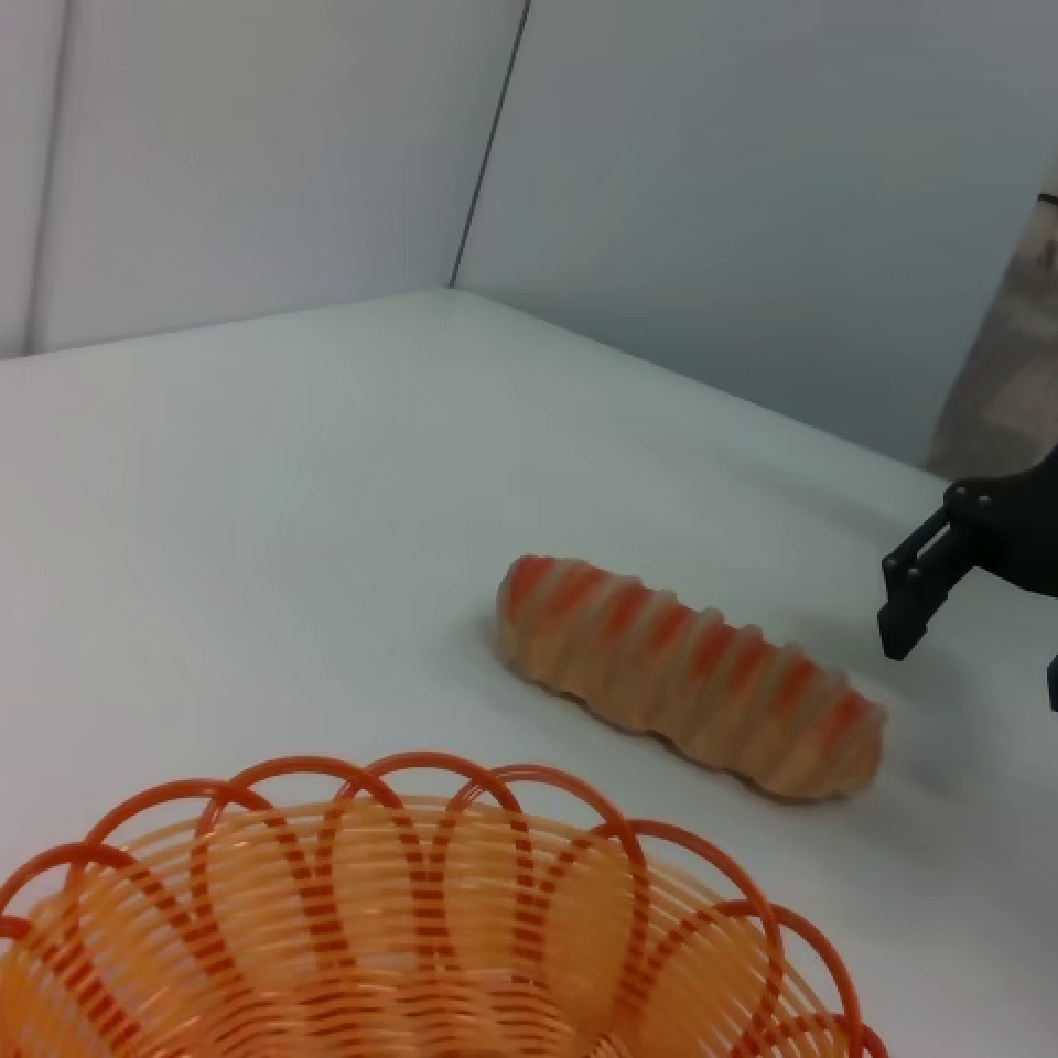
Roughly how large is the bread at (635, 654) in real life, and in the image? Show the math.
Real span ≈ 14.0 cm
Endpoints: (499, 592), (878, 765)
Span in pixels = √((878 − 499)² + (765 − 592)²) = 417 px
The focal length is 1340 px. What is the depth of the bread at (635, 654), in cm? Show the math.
Distance from the camera = focal length × real span ÷ span in pixels = 1340 × 14.0 ÷ 417 = 45.0 cm
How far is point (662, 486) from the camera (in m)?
0.692
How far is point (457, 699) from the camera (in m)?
0.442
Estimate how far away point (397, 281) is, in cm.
88.8
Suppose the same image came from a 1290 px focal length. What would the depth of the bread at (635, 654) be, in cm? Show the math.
Distance from the camera = focal length × real span ÷ span in pixels = 1290 × 14.0 ÷ 417 = 43.3 cm
